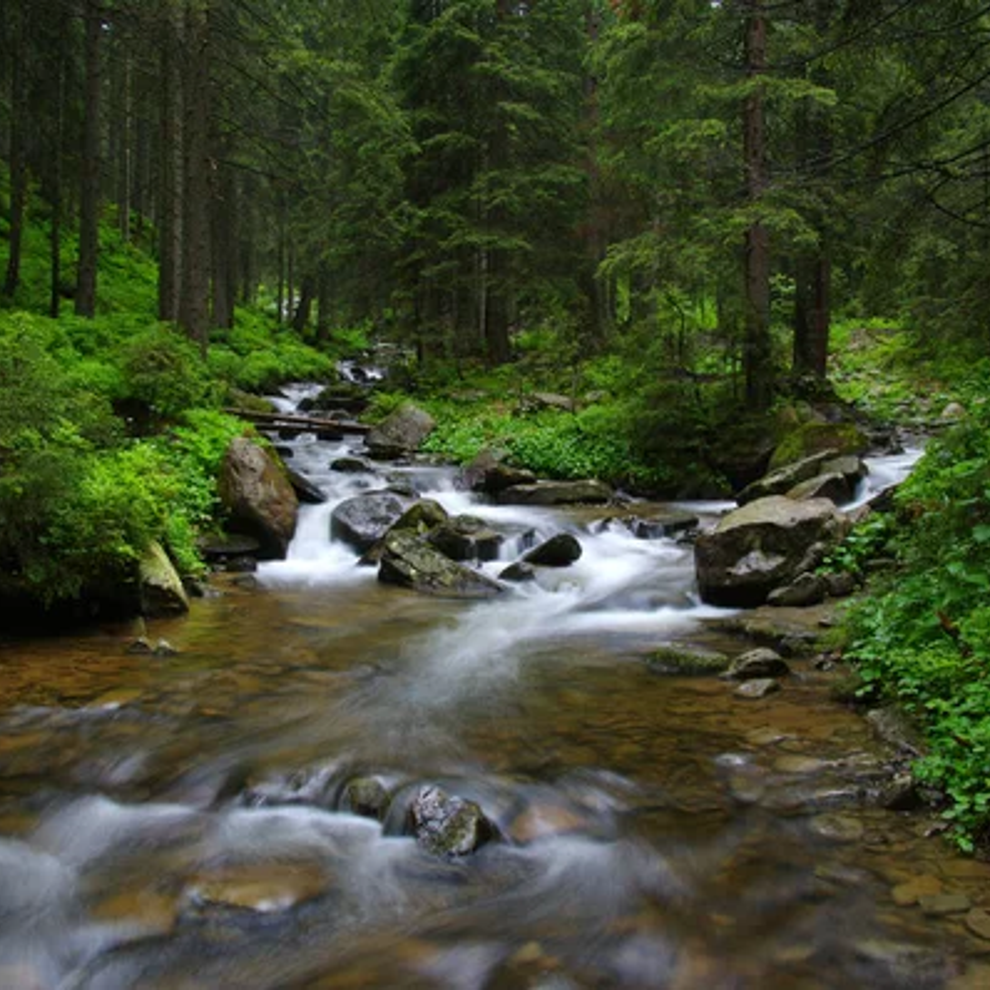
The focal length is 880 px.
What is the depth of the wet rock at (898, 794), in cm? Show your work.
Edge pixels: (875, 797), (921, 797)
Actual size ≈ 24.5 cm
Apparent size = 921 - 875 = 46 px
Distance from the camera = focal length * actual size / apparent size = 880 * 24.5 / 46 = 468.7 cm
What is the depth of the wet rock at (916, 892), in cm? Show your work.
Edge pixels: (893, 901), (939, 881)
Actual size ≈ 22.5 cm
Apparent size = sqrt((939 - 893)^2 + (901 - 881)^2) = 50 px
Distance from the camera = focal length * actual size / apparent size = 880 * 22.5 / 50 = 396.0 cm
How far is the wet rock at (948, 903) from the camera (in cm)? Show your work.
Edge pixels: (919, 907), (972, 901)
Actual size ≈ 23.6 cm
Apparent size = sqrt((972 - 919)^2 + (907 - 901)^2) = 53 px
Distance from the camera = focal length * actual size / apparent size = 880 * 23.6 / 53 = 391.8 cm
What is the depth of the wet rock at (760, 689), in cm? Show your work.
Edge pixels: (735, 690), (780, 687)
Actual size ≈ 35.1 cm
Apparent size = sqrt((780 - 735)^2 + (690 - 687)^2) = 45 px
Distance from the camera = focal length * actual size / apparent size = 880 * 35.1 / 45 = 686.4 cm
